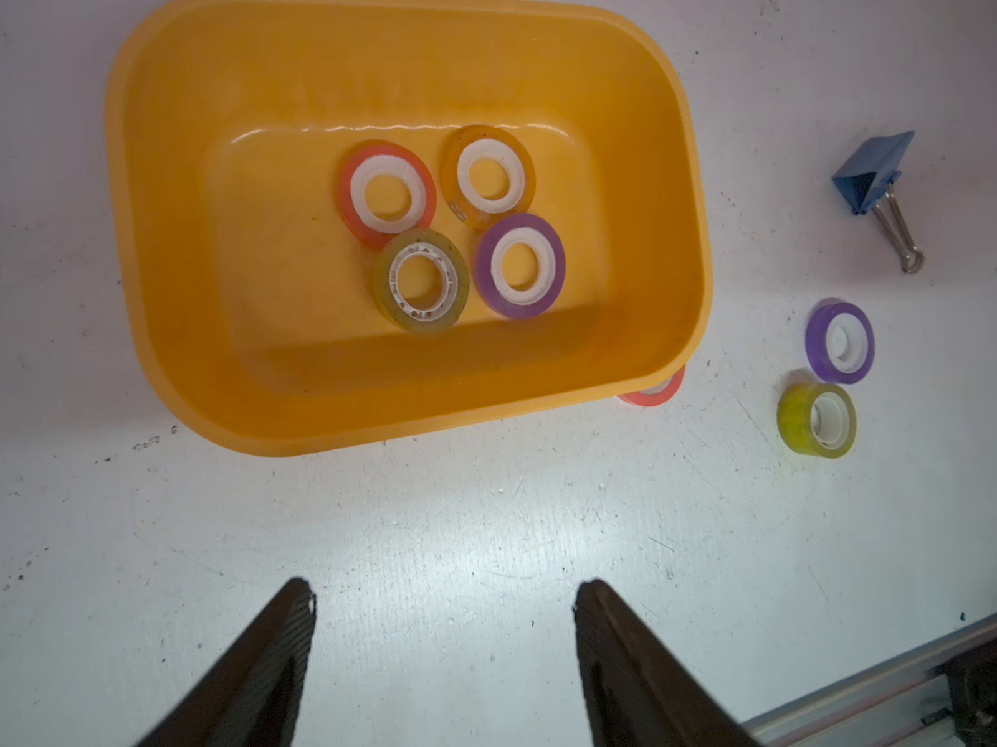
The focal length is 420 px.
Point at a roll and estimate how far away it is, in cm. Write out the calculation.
Position in the image: (816, 413)
Opposite edges: (817, 384), (817, 455)
Span in the image = 455 − 384 = 71 px
Real span ≈ 4.4 cm
Depth = focal length × real span / span in the image = 420 × 4.4 / 71 = 26.0 cm
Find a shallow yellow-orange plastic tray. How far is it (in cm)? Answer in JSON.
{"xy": [247, 89], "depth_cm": 19.7}
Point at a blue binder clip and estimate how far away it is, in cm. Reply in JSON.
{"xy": [866, 177], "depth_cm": 29.5}
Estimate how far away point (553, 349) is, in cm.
24.9
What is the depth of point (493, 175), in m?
0.242
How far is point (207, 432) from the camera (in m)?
0.146
